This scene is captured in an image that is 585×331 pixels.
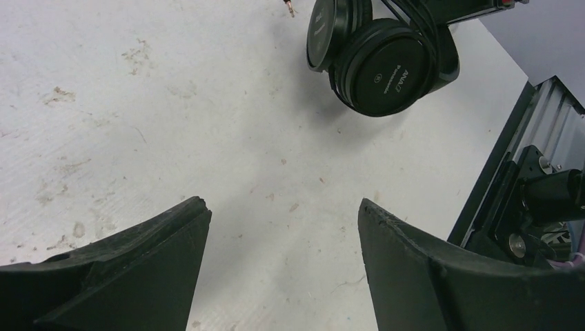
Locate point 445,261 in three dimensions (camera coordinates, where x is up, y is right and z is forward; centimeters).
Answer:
(-2.2, 3.7, 7.1)

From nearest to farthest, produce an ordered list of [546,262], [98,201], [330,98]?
[98,201] → [330,98] → [546,262]

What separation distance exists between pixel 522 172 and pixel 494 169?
0.044m

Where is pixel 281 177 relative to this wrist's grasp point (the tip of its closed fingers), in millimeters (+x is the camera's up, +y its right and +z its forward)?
(9, -4, 132)

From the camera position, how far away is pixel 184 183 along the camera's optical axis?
0.805 feet

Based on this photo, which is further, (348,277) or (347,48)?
(348,277)

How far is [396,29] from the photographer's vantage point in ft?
0.679

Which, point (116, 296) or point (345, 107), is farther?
point (345, 107)

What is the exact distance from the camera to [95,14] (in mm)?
258

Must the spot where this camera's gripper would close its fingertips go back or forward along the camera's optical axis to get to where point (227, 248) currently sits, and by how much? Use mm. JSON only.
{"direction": "forward", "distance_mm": 94}

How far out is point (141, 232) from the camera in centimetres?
9.6

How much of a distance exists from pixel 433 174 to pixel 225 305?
0.279 meters

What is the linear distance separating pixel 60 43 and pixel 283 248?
0.251 metres

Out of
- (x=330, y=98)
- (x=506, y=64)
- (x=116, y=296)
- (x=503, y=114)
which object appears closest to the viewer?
(x=116, y=296)

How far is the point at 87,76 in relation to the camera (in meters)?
0.240

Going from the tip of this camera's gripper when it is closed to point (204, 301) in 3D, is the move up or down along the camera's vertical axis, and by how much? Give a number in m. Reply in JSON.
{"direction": "down", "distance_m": 0.084}

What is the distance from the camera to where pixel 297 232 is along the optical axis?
0.271 metres

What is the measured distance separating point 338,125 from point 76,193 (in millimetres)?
245

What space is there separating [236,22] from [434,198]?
299 mm

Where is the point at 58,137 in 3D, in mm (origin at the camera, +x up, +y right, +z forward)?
(24, -173, 220)

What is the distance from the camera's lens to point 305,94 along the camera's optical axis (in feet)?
1.055

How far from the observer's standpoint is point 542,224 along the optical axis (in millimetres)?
390

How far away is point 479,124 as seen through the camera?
1.405 ft

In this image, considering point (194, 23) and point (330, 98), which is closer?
point (194, 23)

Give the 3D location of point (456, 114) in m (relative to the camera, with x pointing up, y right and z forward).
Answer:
(0.076, 0.231, 0.415)

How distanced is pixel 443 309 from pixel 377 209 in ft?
0.196

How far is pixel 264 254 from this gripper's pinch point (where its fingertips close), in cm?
12.0
